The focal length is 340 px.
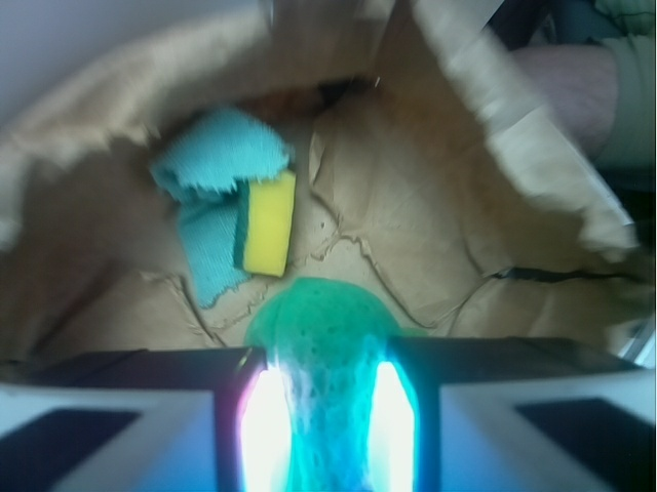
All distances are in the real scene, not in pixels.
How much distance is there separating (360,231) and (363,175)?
3.7 centimetres

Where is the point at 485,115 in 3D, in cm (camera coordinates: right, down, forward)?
(6.2, -4.9, 11.9)

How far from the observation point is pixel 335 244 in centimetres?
22.4

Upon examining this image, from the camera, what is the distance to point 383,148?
0.226m

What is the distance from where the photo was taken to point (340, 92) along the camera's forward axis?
225mm

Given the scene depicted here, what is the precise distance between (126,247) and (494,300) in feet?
0.746

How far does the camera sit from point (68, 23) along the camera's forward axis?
186mm

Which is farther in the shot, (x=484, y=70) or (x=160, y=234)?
(x=160, y=234)

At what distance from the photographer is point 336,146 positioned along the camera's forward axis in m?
0.223

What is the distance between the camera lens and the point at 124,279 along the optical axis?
198 mm

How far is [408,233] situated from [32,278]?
0.702 feet

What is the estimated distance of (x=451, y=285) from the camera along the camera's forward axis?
218 mm

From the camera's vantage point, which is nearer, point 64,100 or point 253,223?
point 64,100

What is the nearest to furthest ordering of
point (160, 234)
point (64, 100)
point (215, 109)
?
1. point (64, 100)
2. point (215, 109)
3. point (160, 234)

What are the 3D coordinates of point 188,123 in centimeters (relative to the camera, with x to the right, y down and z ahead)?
(-6.1, -6.2, 16.5)

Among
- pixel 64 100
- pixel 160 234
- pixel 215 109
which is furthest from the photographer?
pixel 160 234

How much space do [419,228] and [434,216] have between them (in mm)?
13

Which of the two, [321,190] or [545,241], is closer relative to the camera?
[545,241]

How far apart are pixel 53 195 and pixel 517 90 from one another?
0.626 ft

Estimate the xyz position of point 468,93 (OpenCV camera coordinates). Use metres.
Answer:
(0.057, -0.057, 0.121)

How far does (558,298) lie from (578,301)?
0.015 metres

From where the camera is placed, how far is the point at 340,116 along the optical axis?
0.226 m

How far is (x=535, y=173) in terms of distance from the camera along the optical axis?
0.385ft
